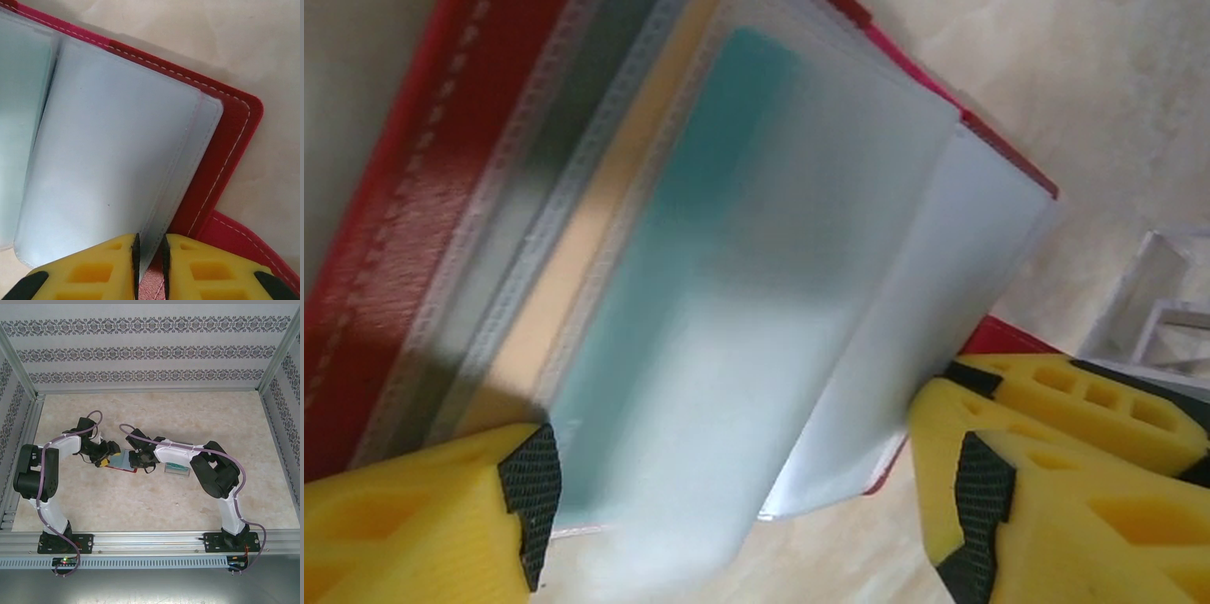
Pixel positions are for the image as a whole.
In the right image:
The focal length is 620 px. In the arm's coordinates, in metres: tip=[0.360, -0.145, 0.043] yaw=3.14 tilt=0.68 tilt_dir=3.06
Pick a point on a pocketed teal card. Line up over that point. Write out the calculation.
Pocketed teal card: at (717, 243)
Spot straight below the gripper: (693, 391)
Error right in the image ≈ 0.006 m
Error up in the image ≈ 0.028 m
Image right, in the arm's axes = (cos(yaw), sin(yaw)) = (cos(3.14), sin(3.14)) = (-1.000, 0.002)
Image up, in the arm's axes = (-sin(yaw), cos(yaw)) = (-0.002, -1.000)
Move = error right · image right + error up · image up = 0.006 · (-1.000, 0.002) + 0.028 · (-0.002, -1.000) = (-0.006, -0.028) m
Target = tip + move = (0.360, -0.145) + (-0.006, -0.028) = (0.354, -0.173) m
Length of the move = √((-0.006)² + (-0.028)²) = 0.029 m
Lined up to begin with (within 0.02 m)? 0.029 ≥ 0.02, so no
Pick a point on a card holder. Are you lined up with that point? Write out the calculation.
Card holder: at (419, 164)
Spot straight below the gripper: (693, 391)
Error right in the image ≈ -0.031 m
Error up in the image ≈ 0.049 m
Image right, in the arm's axes = (cos(yaw), sin(yaw)) = (cos(3.14), sin(3.14)) = (-1.000, 0.002)
Image up, in the arm's axes = (-sin(yaw), cos(yaw)) = (-0.002, -1.000)
Move = error right · image right + error up · image up = -0.031 · (-1.000, 0.002) + 0.049 · (-0.002, -1.000) = (0.031, -0.049) m
Target = tip + move = (0.360, -0.145) + (0.031, -0.049) = (0.391, -0.194) m
Length of the move = √(0.031² + (-0.049)²) = 0.058 m
Lined up (within 0.02 m)? 0.058 ≥ 0.02, so no
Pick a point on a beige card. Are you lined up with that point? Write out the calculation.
Beige card: at (626, 172)
Spot straight below the gripper: (693, 391)
Error right in the image ≈ -0.008 m
Error up in the image ≈ 0.043 m
Image right, in the arm's axes = (cos(yaw), sin(yaw)) = (cos(3.14), sin(3.14)) = (-1.000, 0.002)
Image up, in the arm's axes = (-sin(yaw), cos(yaw)) = (-0.002, -1.000)
Move = error right · image right + error up · image up = -0.008 · (-1.000, 0.002) + 0.043 · (-0.002, -1.000) = (0.008, -0.043) m
Target = tip + move = (0.360, -0.145) + (0.008, -0.043) = (0.368, -0.188) m
Length of the move = √(0.008² + (-0.043)²) = 0.044 m
Lined up (within 0.02 m)? 0.044 ≥ 0.02, so no
